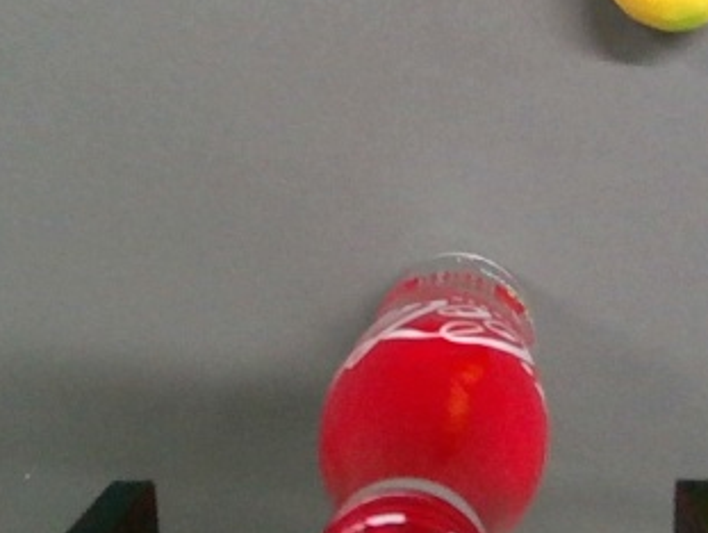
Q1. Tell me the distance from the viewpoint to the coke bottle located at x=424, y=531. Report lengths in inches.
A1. 4.9 in.

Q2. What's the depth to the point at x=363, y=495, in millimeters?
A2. 135 mm.

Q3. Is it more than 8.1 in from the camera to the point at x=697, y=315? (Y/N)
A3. Y.

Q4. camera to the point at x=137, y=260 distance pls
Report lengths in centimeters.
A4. 32.1 cm.

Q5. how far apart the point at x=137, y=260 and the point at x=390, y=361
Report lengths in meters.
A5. 0.161 m.

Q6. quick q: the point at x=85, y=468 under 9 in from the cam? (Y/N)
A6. N.

